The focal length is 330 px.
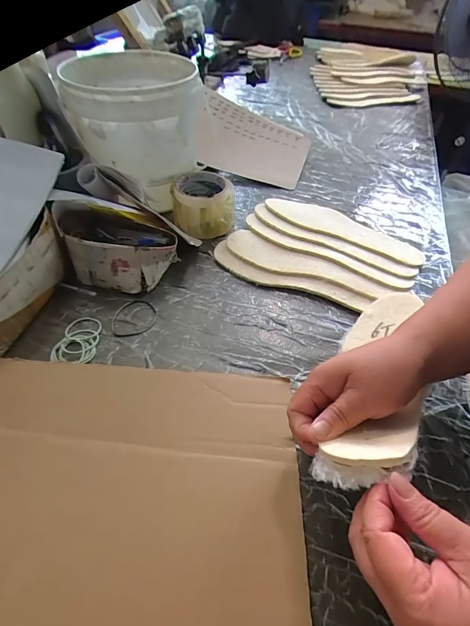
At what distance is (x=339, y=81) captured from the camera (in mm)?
1065

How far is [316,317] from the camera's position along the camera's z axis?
44.8cm

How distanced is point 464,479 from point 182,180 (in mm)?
526

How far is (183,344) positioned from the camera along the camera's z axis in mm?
415

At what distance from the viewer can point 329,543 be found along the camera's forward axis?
0.280 m

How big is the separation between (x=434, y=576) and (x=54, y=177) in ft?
1.783

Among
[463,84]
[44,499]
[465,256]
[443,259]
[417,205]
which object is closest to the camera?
[44,499]

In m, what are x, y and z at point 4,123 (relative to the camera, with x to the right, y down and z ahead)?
(-0.337, -0.277, 0.484)

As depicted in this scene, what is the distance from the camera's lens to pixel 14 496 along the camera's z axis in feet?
0.927

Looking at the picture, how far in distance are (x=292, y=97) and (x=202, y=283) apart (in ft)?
2.782

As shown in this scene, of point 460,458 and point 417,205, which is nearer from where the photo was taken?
point 460,458

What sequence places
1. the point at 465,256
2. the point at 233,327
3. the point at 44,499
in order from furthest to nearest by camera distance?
the point at 465,256
the point at 233,327
the point at 44,499

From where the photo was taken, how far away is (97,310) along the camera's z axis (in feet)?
1.461

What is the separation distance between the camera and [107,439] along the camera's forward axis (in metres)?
0.321

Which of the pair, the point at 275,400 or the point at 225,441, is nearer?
the point at 225,441

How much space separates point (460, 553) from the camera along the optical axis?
177 millimetres

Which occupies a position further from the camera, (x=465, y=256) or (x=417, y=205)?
(x=465, y=256)

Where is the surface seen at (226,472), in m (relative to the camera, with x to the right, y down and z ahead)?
(-0.008, 0.149, 0.310)

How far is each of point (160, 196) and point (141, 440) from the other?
1.271 ft

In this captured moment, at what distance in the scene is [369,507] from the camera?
0.683 feet

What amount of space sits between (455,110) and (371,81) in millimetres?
407

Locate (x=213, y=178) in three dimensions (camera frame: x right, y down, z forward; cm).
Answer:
(-3.6, -22.4, 54.9)

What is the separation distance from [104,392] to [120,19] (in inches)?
31.64
